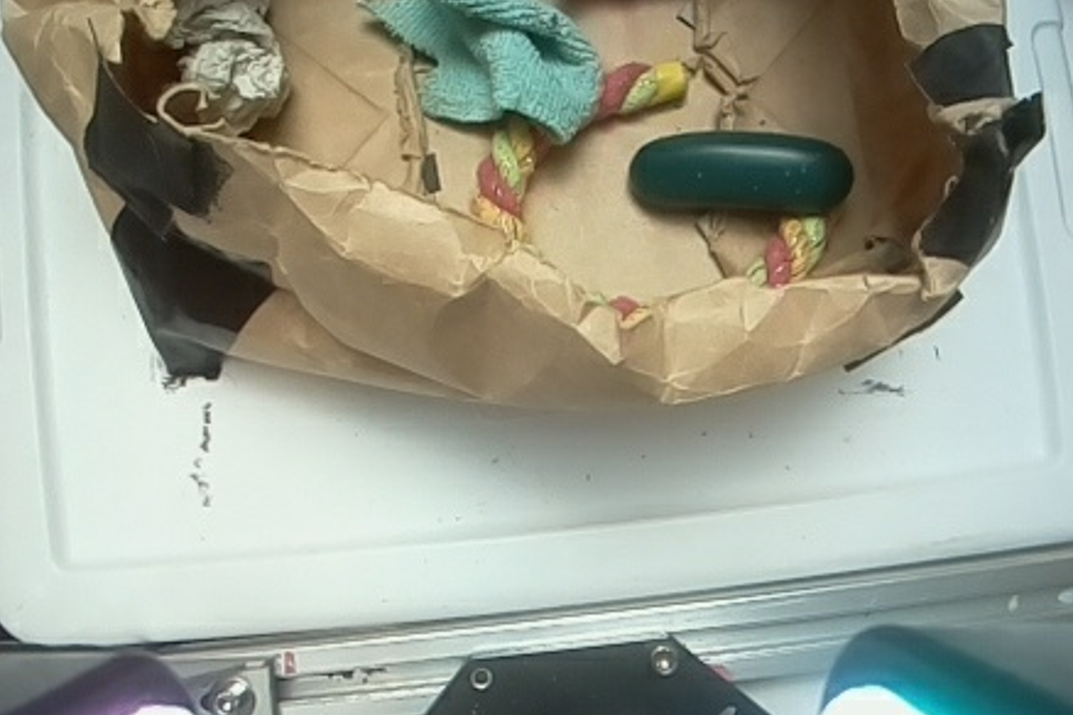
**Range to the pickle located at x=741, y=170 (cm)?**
28 cm.

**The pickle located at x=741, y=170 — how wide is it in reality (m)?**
0.03 m.

